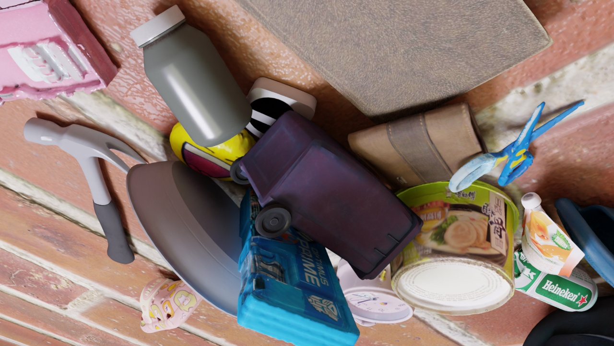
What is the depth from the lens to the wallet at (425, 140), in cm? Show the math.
Edges: (352, 150), (474, 117)
True span across the view ≈ 11.2 cm
Apparent span = √((474 - 352)² + (150 - 117)²) = 126 px
Focal length ≈ 440 px
Distance = focal length · true span / apparent span = 440 · 11.2 / 126 = 39.1 cm
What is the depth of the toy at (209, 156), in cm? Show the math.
Edges: (169, 134), (255, 142)
True span across the view ≈ 8.9 cm
Apparent span = √((255 - 169)² + (142 - 134)²) = 86 px
Distance = focal length · true span / apparent span = 440 · 8.9 / 86 = 45.5 cm
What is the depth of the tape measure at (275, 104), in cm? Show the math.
Edges: (248, 100), (316, 100)
True span across the view ≈ 6.5 cm
Apparent span = 316 - 248 = 68 px
Distance = focal length · true span / apparent span = 440 · 6.5 / 68 = 42.1 cm
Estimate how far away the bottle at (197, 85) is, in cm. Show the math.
Edges: (154, 17), (231, 138)
True span across the view ≈ 11.9 cm
Apparent span = √((231 - 154)² + (138 - 17)²) = 143 px
Distance = focal length · true span / apparent span = 440 · 11.9 / 143 = 36.6 cm
